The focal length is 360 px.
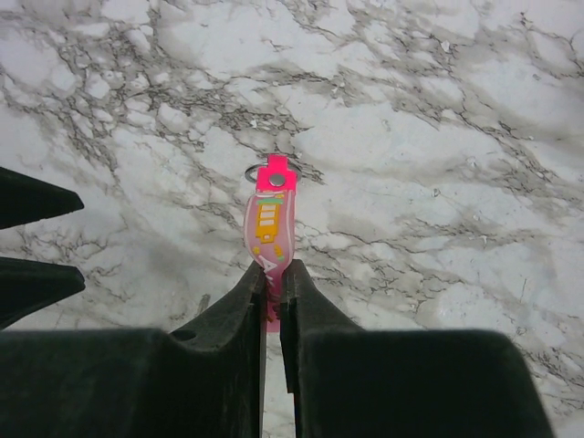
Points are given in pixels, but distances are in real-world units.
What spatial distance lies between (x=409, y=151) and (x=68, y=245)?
339 millimetres

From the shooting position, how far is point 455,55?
1.153ft

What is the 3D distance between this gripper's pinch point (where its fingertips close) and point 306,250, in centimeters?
18.0

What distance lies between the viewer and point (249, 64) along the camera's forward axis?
0.37m

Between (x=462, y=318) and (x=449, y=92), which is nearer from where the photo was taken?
(x=462, y=318)

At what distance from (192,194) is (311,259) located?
0.424ft

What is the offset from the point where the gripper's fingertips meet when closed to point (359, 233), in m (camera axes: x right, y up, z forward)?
(0.067, 0.007, 0.178)

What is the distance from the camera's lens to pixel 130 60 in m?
0.38

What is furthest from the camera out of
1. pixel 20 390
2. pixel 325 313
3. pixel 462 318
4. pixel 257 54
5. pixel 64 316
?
pixel 257 54

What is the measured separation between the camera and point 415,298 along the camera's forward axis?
0.31 metres

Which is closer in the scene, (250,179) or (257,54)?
(250,179)

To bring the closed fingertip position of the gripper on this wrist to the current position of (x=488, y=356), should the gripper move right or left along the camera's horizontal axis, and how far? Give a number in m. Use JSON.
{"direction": "right", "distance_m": 0.025}

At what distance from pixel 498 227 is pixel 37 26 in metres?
0.52

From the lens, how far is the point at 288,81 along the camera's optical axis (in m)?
0.36

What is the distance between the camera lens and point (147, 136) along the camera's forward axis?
36.0 centimetres

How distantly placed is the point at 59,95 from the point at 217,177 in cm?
19.9

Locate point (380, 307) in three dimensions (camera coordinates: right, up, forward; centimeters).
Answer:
(7.6, -7.5, 31.4)

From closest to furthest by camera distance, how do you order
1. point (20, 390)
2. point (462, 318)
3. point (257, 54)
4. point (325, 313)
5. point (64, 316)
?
point (20, 390) → point (325, 313) → point (462, 318) → point (64, 316) → point (257, 54)

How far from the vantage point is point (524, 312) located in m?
0.30

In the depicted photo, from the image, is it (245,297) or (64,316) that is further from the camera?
(64,316)

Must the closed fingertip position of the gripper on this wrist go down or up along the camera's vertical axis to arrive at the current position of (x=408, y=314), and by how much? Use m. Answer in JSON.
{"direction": "down", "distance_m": 0.063}

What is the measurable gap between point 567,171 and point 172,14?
1.392 feet

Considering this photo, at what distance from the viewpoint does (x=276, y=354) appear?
313 millimetres

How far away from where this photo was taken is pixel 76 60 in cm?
38.2

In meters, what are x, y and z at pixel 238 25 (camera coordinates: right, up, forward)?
(-0.058, 0.206, 0.375)

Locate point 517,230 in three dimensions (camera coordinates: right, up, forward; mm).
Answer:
(199, -9, 317)

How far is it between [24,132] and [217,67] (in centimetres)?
21.4
